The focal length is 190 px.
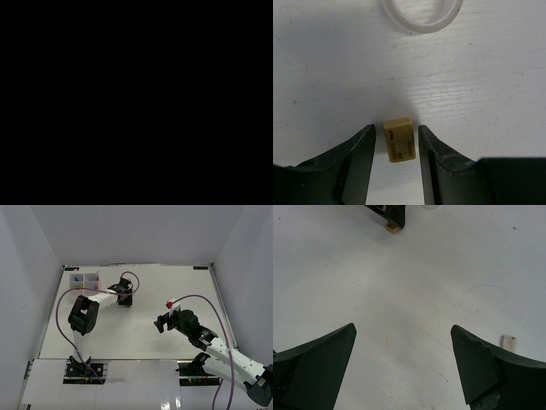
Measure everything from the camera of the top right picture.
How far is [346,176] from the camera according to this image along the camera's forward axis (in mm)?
73

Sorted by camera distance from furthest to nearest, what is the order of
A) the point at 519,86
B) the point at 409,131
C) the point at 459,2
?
1. the point at 519,86
2. the point at 409,131
3. the point at 459,2

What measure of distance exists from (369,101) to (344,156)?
63mm

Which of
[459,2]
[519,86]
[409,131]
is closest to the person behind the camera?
[459,2]

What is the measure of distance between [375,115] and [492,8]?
0.376 ft

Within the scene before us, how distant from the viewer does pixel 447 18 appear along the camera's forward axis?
115 millimetres

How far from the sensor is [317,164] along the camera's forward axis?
6.9cm

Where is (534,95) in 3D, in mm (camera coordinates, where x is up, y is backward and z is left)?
(6, -167, -108)

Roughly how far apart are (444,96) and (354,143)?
0.266ft

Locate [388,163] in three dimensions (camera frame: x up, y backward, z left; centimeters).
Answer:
(-5.2, -16.2, 1.8)

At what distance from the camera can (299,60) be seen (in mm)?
123

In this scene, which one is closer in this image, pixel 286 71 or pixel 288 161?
pixel 286 71

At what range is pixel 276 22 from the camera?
0.11 metres

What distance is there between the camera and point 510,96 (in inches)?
6.41

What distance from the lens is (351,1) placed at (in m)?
0.12

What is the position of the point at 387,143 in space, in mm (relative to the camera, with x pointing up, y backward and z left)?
(-31, -141, 17)

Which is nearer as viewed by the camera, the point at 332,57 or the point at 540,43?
the point at 332,57

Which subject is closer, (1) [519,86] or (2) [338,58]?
(2) [338,58]

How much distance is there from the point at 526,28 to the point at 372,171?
16.7 centimetres

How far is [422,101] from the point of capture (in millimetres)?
149

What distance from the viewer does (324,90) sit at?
0.13m

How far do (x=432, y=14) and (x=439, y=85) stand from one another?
5.0cm

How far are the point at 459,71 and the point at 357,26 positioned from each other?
0.265 feet
